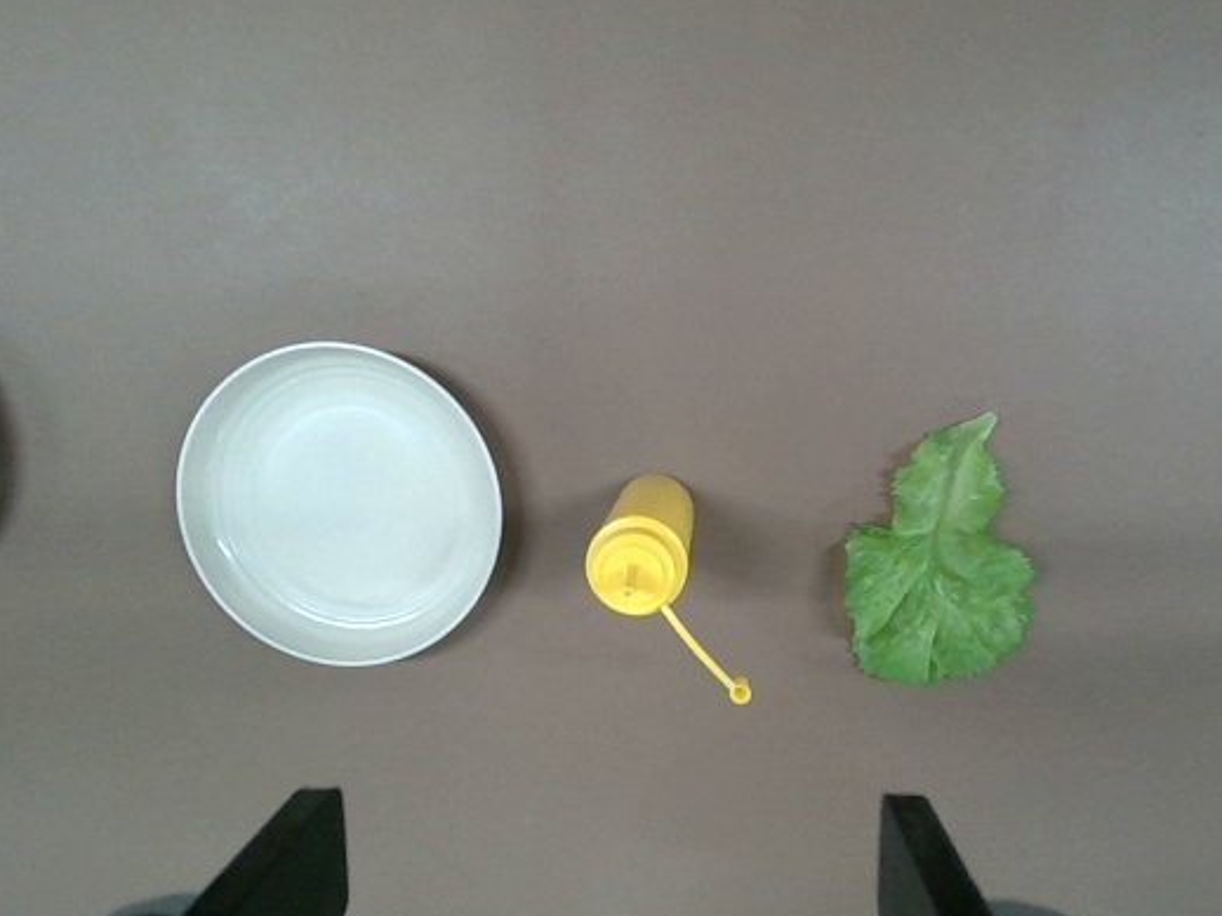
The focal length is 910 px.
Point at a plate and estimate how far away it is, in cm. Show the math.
Location: (337, 479)
Edge pixels: (177, 503), (500, 503)
Size in pixels = 500 - 177 = 323 px
Physical size: about 19.7 cm
Depth = focal length * physical size / size in pixels = 910 * 19.7 / 323 = 55.5 cm
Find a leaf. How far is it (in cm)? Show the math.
Location: (935, 596)
Edge pixels: (909, 466), (958, 677)
Size in pixels = sqrt((958 - 909)^2 + (677 - 466)^2) = 217 px
Physical size: about 13.5 cm
Depth = focal length * physical size / size in pixels = 910 * 13.5 / 217 = 56.6 cm
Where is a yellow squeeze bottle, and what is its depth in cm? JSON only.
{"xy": [641, 545], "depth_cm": 41.3}
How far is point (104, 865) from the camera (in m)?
0.620
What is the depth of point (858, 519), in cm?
55.7
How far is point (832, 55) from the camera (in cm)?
51.1
